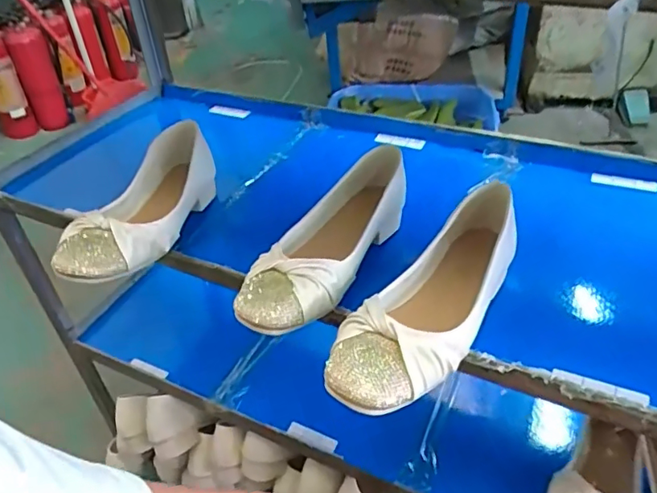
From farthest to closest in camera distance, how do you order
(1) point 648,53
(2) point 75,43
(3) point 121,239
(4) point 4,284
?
(2) point 75,43 > (1) point 648,53 > (4) point 4,284 > (3) point 121,239

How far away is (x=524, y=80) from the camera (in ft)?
6.450

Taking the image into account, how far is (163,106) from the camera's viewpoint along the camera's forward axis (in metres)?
0.880

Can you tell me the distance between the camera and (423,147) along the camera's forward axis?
709mm

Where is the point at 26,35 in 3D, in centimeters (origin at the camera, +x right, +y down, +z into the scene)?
(-112.4, -78.5, 194.0)

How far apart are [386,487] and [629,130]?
1750 millimetres

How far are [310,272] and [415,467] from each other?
367 mm

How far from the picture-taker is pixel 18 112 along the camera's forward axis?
6.597 ft

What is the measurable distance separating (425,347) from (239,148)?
23.57 inches

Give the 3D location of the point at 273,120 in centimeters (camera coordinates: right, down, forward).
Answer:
(-8.8, -20.0, 82.6)

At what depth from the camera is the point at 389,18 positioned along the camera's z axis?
1926 millimetres

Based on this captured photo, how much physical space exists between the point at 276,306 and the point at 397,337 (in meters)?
0.101

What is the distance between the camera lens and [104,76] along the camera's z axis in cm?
217.2

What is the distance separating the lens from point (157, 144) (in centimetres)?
59.5

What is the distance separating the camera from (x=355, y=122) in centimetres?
76.9

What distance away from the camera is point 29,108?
200.3 cm

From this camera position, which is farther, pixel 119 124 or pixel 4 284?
pixel 4 284

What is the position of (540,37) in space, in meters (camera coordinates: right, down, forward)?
(0.743, -0.732, 1.830)

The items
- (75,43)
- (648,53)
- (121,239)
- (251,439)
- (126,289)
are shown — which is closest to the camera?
(121,239)

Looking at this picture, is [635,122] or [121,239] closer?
[121,239]

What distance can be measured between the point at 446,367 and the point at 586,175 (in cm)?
37.6

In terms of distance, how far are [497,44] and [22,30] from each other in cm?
188.7

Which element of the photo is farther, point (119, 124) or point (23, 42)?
point (23, 42)
